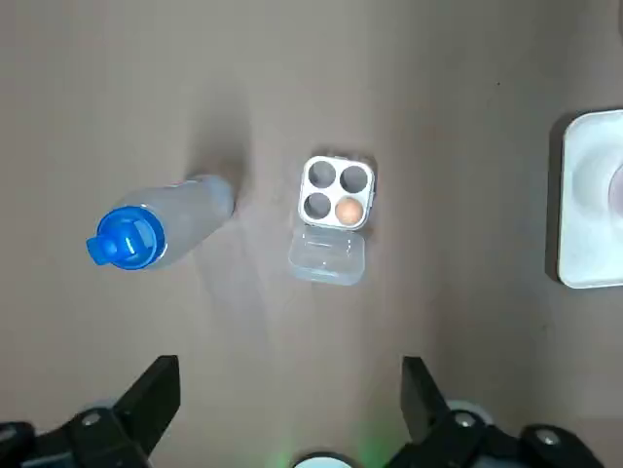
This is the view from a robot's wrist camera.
Relative to the end effector, the bottle falls on the left.
Relative to the end effector, the egg box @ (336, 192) falls on the right.
The remaining forward travel before the fingers are even with the egg box is 16.5 inches.
The camera's distance to the bottle comes out to 14.6 inches.
